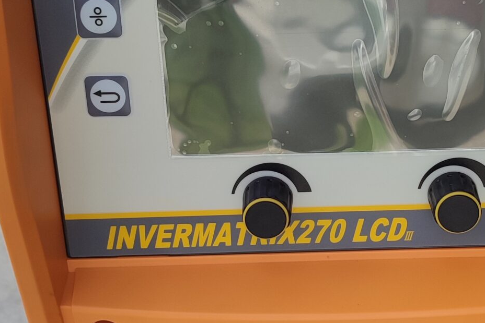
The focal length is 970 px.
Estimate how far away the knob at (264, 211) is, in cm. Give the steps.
Edges: (268, 175), (268, 239)
Real span ≈ 2.9 cm
Span in the image = 239 − 175 = 64 px
Depth = focal length × real span ÷ span in the image = 970 × 2.9 ÷ 64 = 44.0 cm
